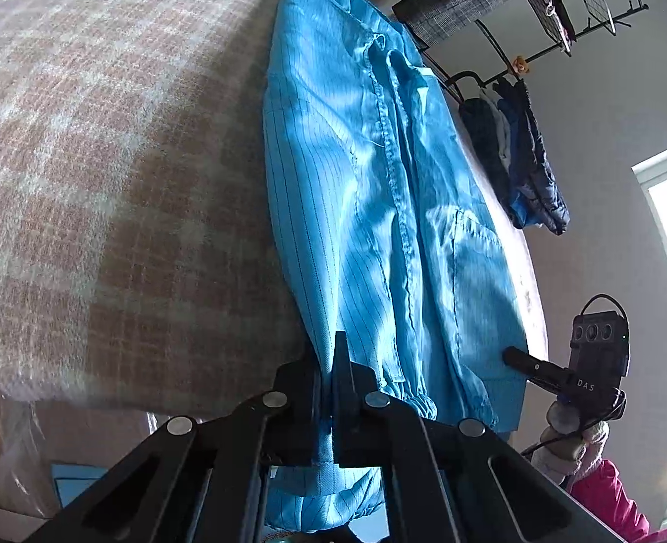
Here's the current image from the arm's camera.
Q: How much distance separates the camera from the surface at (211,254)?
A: 14.4 centimeters
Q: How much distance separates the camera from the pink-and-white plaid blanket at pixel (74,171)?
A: 10.4 centimeters
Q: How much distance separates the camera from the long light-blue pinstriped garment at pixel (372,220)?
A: 19.7 centimeters
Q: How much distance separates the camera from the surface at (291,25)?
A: 19.8 centimeters
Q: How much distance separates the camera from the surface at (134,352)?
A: 10.8 centimeters
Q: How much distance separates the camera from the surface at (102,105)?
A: 11.7 centimeters
